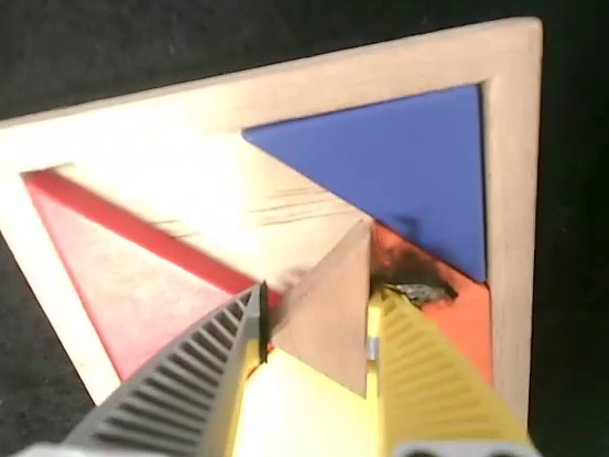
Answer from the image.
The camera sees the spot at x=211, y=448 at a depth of eighty-two millimetres.
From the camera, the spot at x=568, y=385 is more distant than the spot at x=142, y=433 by sixty-three millimetres.
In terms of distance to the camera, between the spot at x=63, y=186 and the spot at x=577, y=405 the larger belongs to the spot at x=577, y=405.
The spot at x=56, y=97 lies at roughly one hundred four millimetres from the camera.
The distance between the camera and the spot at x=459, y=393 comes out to eighty-nine millimetres.
